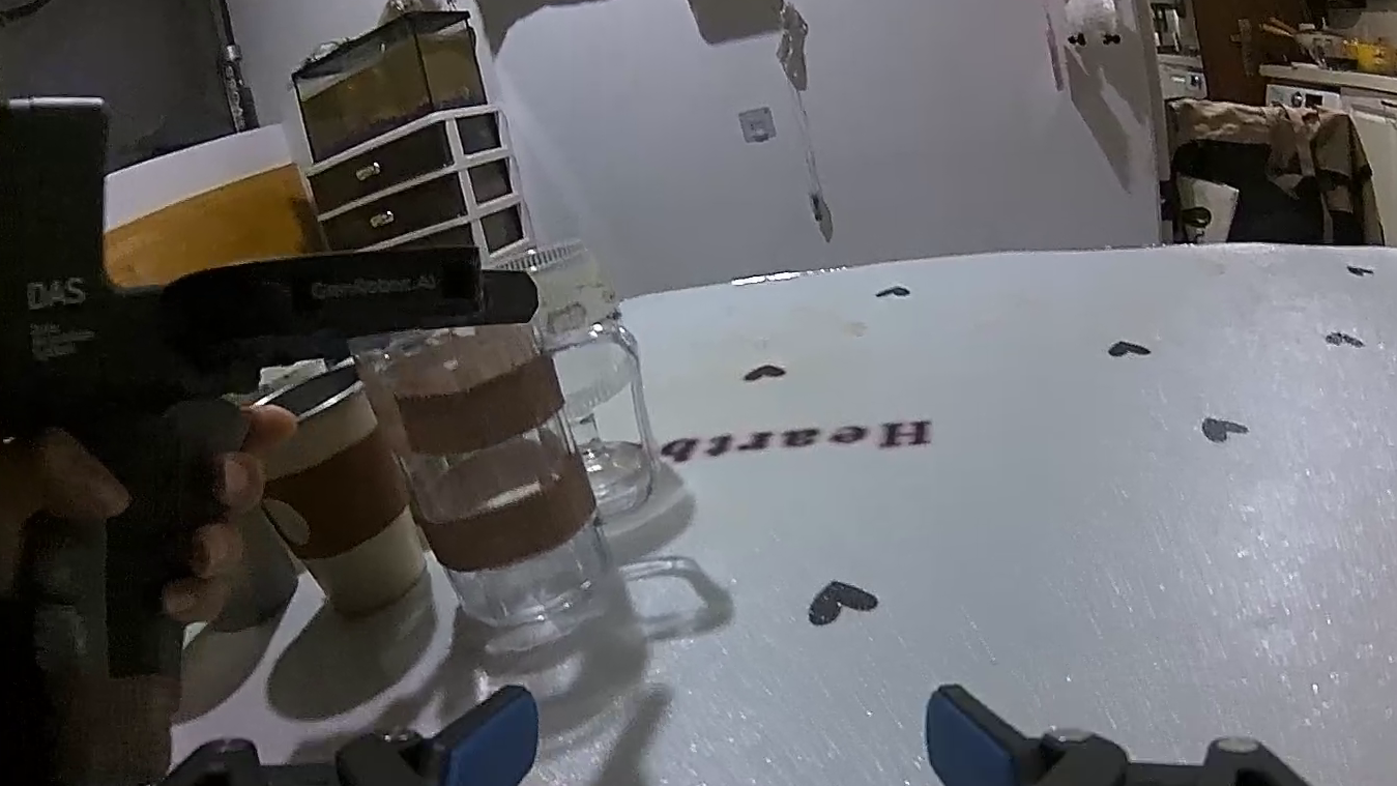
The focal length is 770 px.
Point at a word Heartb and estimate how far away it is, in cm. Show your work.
Location: (891, 435)
Opposite edges: (661, 451), (930, 432)
Span in the image = √((930 − 661)² + (451 − 432)²) = 270 px
Actual span ≈ 14.9 cm
Distance from the camera = focal length × actual span ÷ span in the image = 770 × 14.9 ÷ 270 = 42.5 cm
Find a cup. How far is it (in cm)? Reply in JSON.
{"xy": [339, 504], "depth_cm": 31.2}
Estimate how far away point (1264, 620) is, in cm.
21.5
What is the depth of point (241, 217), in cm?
129.0
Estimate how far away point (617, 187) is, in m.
1.316
